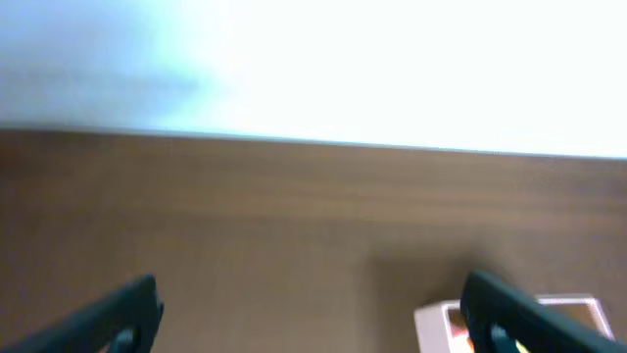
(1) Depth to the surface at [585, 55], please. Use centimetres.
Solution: approx. 41.2 cm
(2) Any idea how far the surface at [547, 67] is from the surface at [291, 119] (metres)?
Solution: approx. 0.377 m
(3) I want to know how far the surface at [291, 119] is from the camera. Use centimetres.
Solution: approx. 54.0 cm
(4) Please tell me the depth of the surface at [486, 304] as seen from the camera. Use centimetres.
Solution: approx. 8.3 cm
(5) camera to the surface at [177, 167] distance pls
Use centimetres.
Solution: approx. 55.3 cm
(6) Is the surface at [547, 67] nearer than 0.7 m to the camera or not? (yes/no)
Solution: yes
